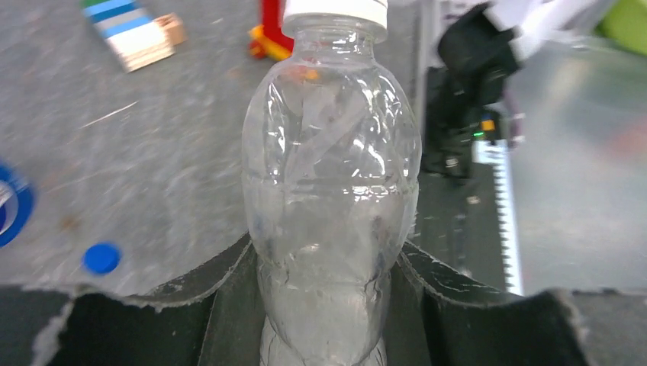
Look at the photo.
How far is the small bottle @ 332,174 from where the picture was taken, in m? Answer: Approx. 0.084 m
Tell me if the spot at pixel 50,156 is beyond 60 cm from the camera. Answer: No
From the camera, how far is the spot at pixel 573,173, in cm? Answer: Approx. 44.9 cm
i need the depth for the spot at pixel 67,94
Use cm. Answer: Approx. 42.8 cm
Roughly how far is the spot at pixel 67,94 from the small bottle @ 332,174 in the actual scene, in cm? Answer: Approx. 49.9 cm
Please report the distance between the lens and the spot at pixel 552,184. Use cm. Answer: Approx. 43.5 cm
